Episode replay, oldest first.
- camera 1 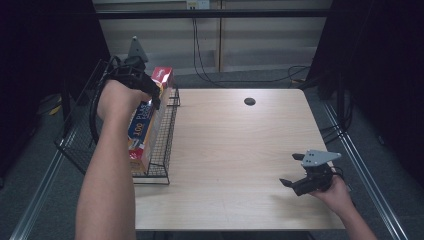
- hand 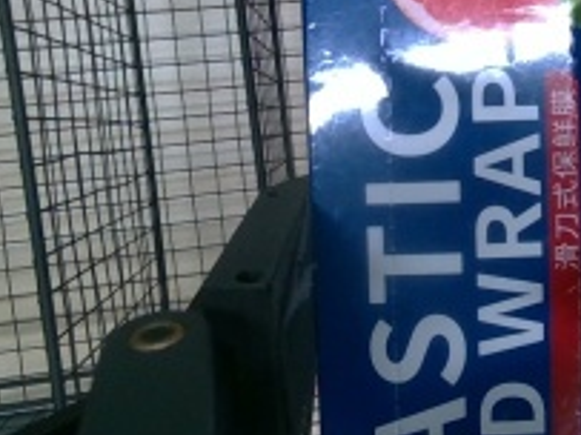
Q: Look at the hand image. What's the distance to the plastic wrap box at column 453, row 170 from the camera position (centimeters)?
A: The plastic wrap box at column 453, row 170 sits about 8.4 cm away.
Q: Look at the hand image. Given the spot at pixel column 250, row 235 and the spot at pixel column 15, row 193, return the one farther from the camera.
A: The spot at pixel column 15, row 193 sits farther back.
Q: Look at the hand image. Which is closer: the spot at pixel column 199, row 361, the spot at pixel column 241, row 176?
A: the spot at pixel column 199, row 361
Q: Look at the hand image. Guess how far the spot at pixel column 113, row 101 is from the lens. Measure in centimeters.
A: The camera is 34.9 cm from the spot at pixel column 113, row 101.
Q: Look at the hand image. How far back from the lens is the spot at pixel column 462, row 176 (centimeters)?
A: Looks like 8.4 cm.
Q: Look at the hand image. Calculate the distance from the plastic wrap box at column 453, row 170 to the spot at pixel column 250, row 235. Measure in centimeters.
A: 2.9 cm
